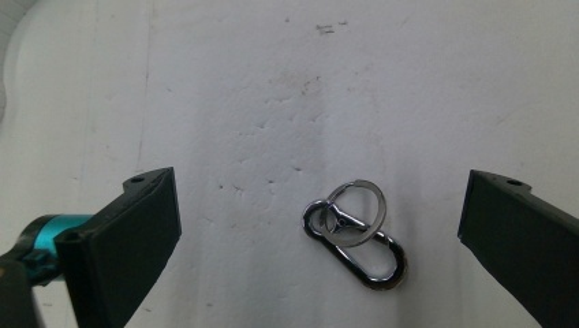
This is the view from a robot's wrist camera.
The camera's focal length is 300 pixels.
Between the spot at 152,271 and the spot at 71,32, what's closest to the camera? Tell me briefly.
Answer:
The nearer one is the spot at 152,271.
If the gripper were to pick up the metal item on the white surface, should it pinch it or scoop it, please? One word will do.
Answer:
Pinch
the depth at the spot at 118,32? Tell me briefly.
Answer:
Close to 174 millimetres.
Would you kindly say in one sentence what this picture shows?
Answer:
It shows a silver metal clip with a key ring lying on a marked white surface between two dark gripper jaws.
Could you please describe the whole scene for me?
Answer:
A shiny metal carabiner-style clip with a split ring attached lies on a white, slightly scuffed surface. Two dark gripper jaws reach in from the left and right sides. Part of a black and teal object is visible at the left edge.
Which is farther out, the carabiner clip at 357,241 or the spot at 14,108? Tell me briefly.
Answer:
The spot at 14,108 is farther.
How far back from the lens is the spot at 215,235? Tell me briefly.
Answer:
Depth: 142 millimetres.
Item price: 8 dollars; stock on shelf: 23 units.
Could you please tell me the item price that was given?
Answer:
8 dollars
